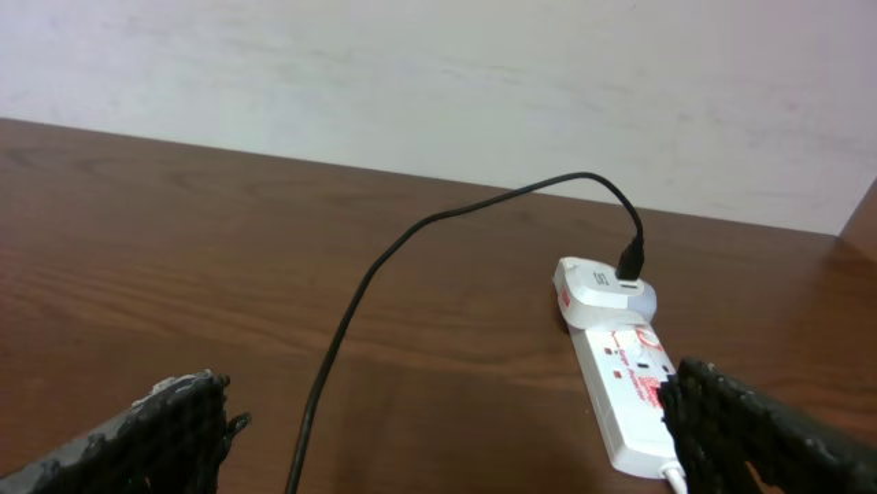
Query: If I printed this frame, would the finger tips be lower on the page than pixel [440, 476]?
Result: no
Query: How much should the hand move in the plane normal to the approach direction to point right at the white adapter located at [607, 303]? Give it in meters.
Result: right: 0.128, down: 0.107
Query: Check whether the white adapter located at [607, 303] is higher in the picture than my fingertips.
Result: yes
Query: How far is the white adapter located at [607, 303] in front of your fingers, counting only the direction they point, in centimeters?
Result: 21.3
